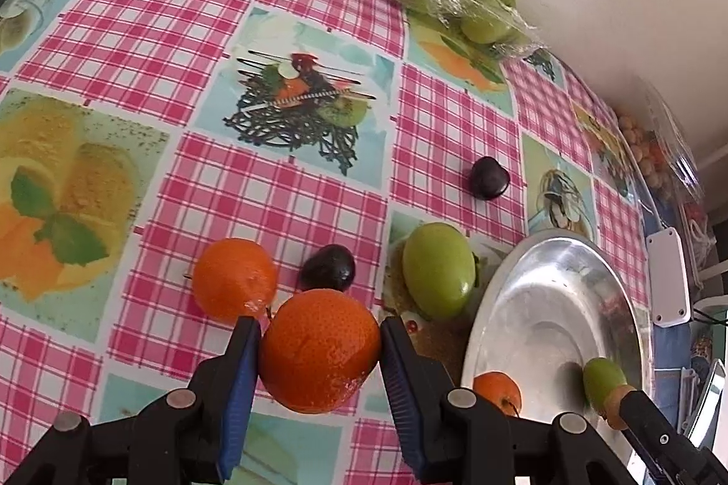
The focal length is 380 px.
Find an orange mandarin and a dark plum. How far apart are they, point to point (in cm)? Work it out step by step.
Orange mandarin: pixel (320, 348), depth ≈ 10.1 cm
Dark plum: pixel (328, 268), depth ≈ 17.4 cm
Difference across the image ≈ 1.6 cm
Depth difference = 17.4 - 10.1 = 7.3 cm
Straight-line distance = √(difference across the image² + depth difference²) = √(1.6² + 7.3²) = 7.5 cm
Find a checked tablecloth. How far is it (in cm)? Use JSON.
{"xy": [131, 25], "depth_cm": 20.5}
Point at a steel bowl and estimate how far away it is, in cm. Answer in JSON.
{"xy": [556, 294], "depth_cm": 24.9}
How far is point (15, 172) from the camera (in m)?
0.153
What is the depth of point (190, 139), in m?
0.194
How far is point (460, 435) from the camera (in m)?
0.068
